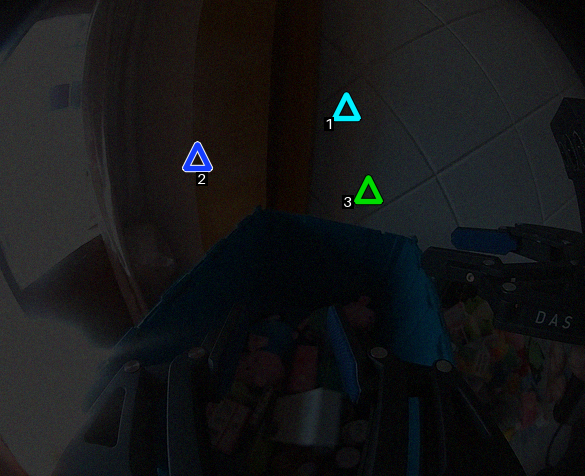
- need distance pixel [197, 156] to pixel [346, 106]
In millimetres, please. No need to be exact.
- about 543 mm
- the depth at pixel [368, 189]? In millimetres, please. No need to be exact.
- about 733 mm
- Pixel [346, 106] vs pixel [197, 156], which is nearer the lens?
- pixel [346, 106]
